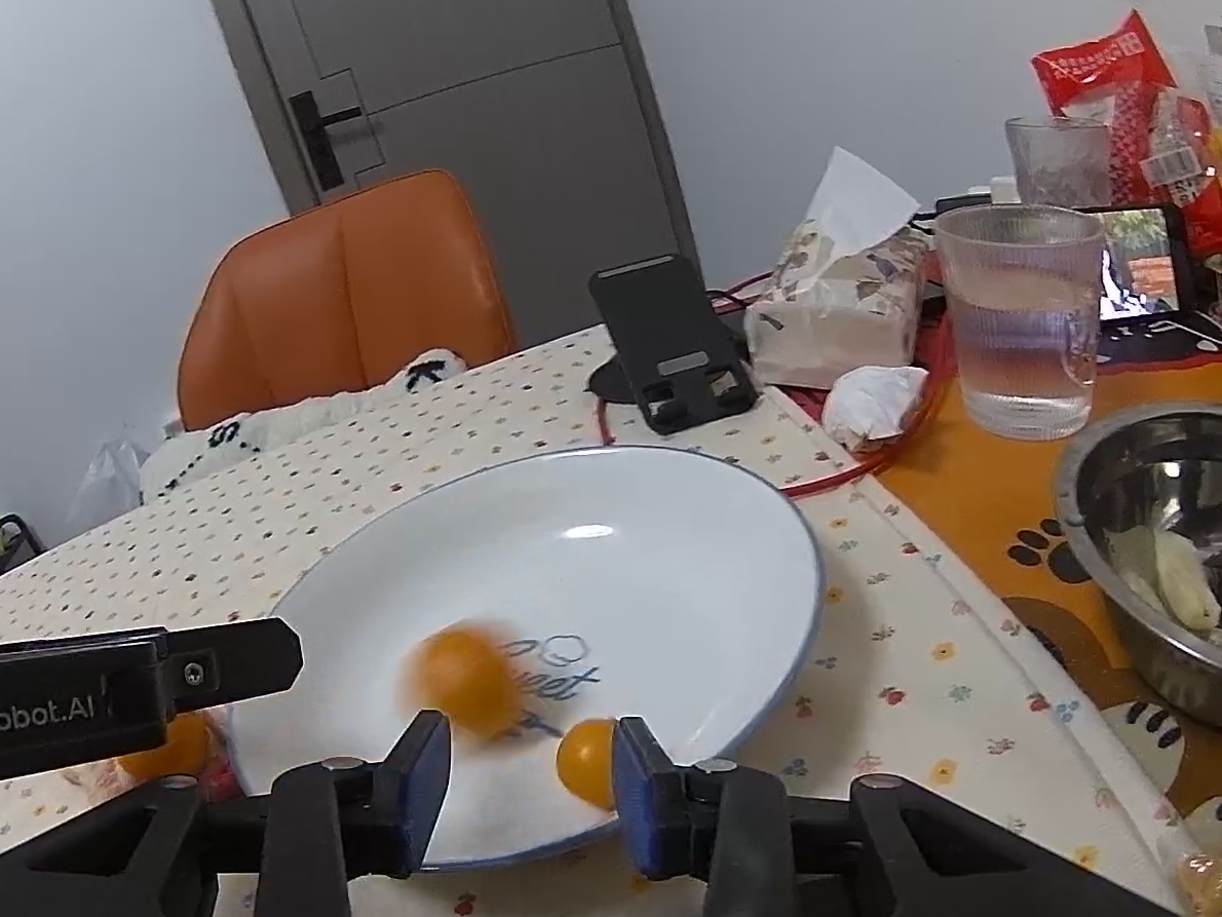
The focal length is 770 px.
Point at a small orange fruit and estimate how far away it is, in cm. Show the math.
Position in the image: (462, 674)
Edges: (435, 635), (496, 737)
Size in pixels = sqrt((496 - 435)^2 + (737 - 635)^2) = 119 px
Actual size: about 3.9 cm
Depth = focal length * actual size / size in pixels = 770 * 3.9 / 119 = 25.2 cm
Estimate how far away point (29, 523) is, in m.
1.767
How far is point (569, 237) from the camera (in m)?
1.715
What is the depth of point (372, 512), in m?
0.434
